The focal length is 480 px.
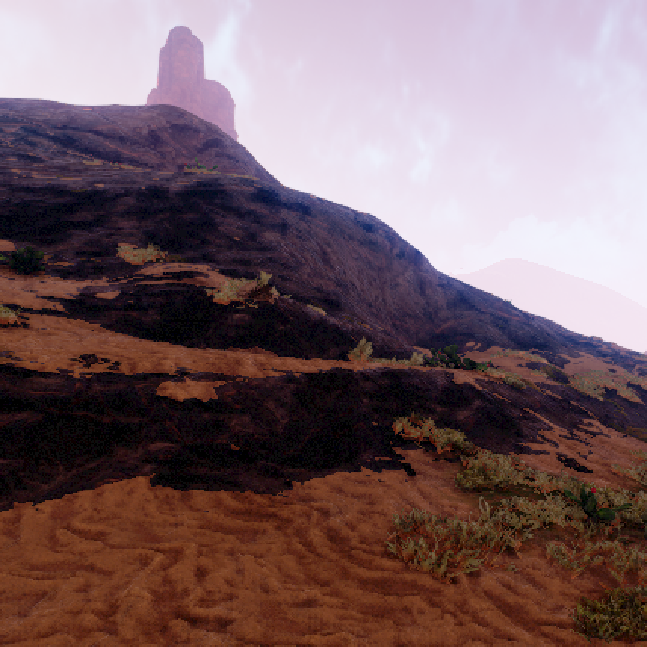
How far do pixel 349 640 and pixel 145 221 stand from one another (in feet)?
42.6

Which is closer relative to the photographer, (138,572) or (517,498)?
(138,572)

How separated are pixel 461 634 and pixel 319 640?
0.77 metres

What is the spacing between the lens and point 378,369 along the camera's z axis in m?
7.36

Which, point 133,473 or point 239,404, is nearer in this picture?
point 133,473

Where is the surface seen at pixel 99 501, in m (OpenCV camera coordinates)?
(-1.68, 1.37, 3.83)

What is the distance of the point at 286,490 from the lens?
4.53 m

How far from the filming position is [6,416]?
4374mm

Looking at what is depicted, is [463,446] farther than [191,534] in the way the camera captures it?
Yes

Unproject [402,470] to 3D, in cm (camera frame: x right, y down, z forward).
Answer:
(91, 169, 532)

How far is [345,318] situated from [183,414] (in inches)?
320

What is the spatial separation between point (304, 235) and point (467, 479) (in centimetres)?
1347

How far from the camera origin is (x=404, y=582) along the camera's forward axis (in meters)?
3.03

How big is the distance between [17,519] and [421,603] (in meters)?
2.80

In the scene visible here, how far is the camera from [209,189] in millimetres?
16855

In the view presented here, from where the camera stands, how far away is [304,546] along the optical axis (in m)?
3.48

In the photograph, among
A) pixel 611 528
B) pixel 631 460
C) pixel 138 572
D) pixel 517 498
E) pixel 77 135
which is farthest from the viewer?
pixel 77 135

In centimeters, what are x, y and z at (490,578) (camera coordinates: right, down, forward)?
(113, 173, 305)

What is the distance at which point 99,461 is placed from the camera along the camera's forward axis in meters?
4.26

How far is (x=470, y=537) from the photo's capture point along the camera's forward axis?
348cm

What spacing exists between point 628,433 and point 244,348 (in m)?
8.86

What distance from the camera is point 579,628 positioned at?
236 cm

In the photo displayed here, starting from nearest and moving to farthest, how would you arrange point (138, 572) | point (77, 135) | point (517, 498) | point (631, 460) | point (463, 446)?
point (138, 572) → point (517, 498) → point (463, 446) → point (631, 460) → point (77, 135)
